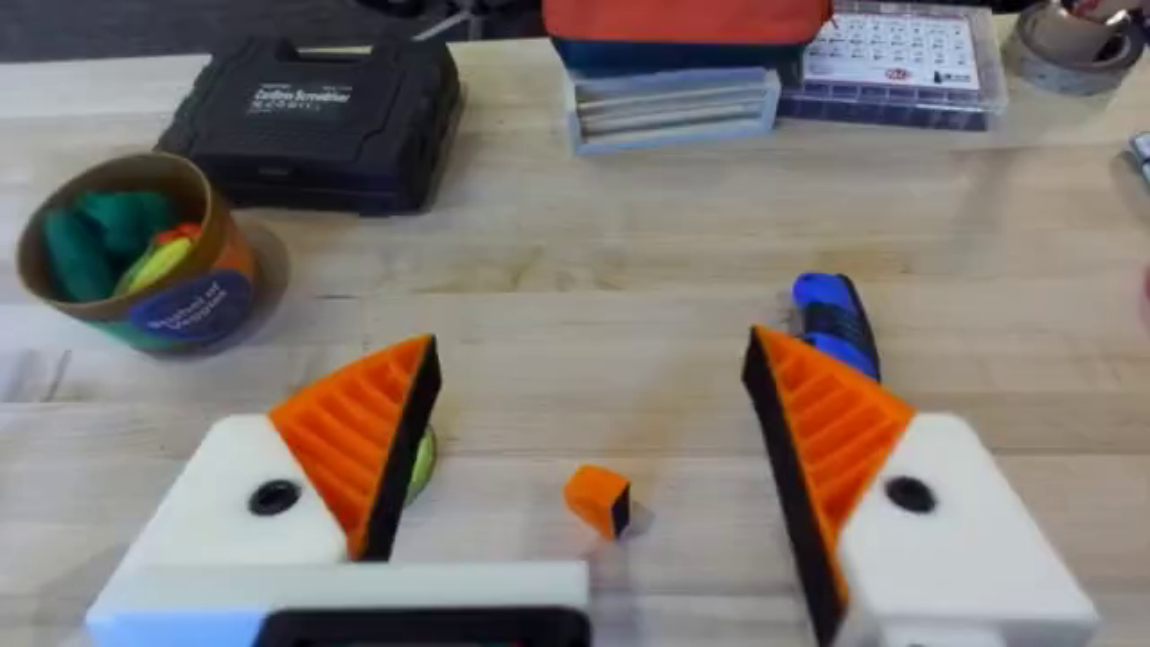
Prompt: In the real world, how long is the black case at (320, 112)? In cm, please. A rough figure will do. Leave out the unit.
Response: 24

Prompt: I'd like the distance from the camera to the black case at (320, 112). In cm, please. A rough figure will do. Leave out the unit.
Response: 57

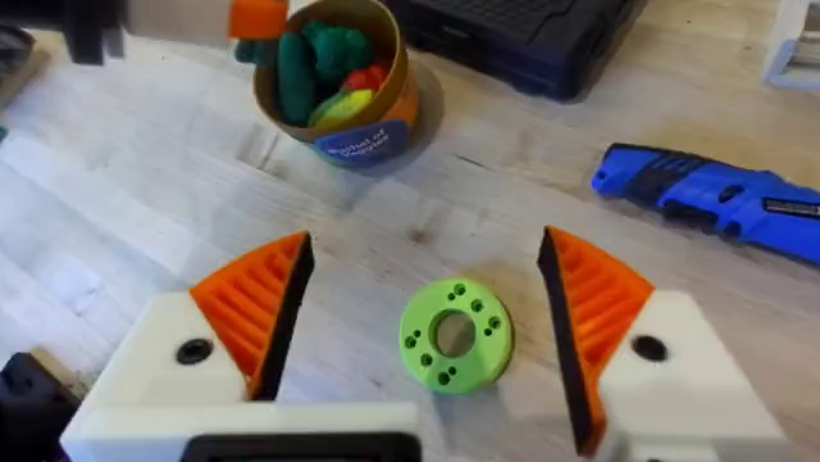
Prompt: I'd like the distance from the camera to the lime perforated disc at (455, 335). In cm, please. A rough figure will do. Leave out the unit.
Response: 38

